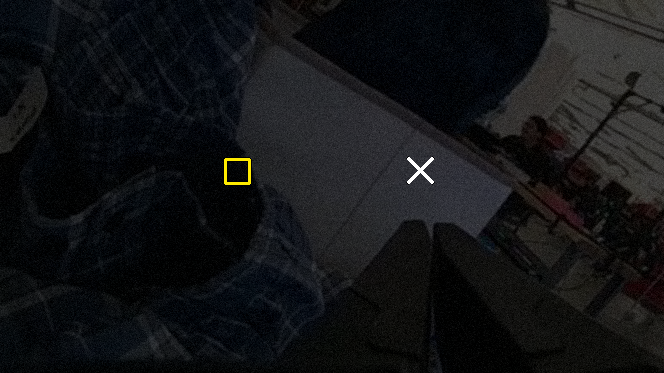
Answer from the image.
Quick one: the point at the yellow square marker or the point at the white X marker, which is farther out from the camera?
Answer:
The point at the white X marker, it's more distant.
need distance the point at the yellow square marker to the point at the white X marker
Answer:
Close to 235 millimeters.
